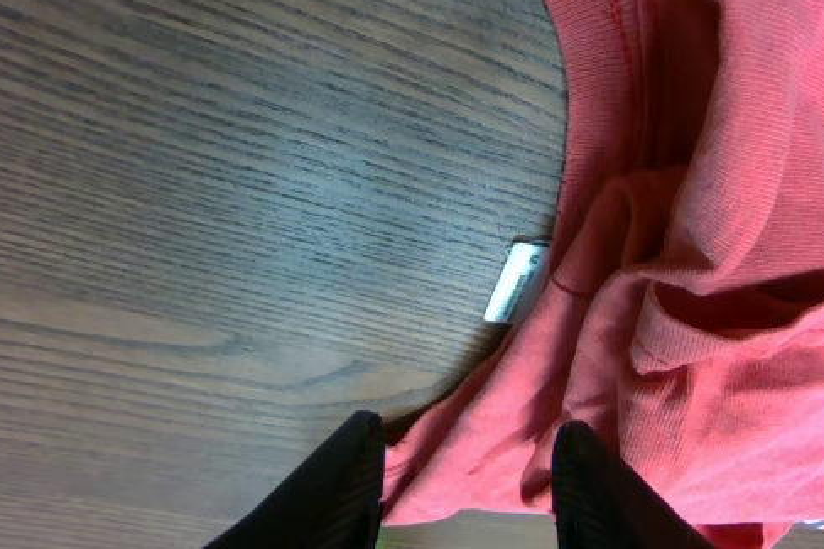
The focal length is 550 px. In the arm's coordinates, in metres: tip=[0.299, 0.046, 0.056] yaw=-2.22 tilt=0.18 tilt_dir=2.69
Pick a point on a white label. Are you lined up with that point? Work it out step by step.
White label: at (522, 279)
Going straight down, the gripper lands at: (461, 225)
Offset right in the image ≈ 0.019 m
Offset up in the image ≈ -0.020 m
Image right, in the arm's axes = (cos(yaw), sin(yaw)) = (cos(-2.22), sin(-2.22)) = (-0.605, -0.797)
Image up, in the arm's axes = (-sin(yaw), cos(yaw)) = (0.797, -0.605)
Move = offset right * image right + offset up * image up = 0.019 * (-0.605, -0.797) + (-0.020) * (0.797, -0.605) = (-0.027, -0.003) m
Target = tip + move = (0.299, 0.046) + (-0.027, -0.003) = (0.272, 0.043) m
Length of the move = sqrt((-0.027)^2 + (-0.003)^2) = 0.027 m
Lined up (within 0.02 m)? 0.027 >= 0.02, so no
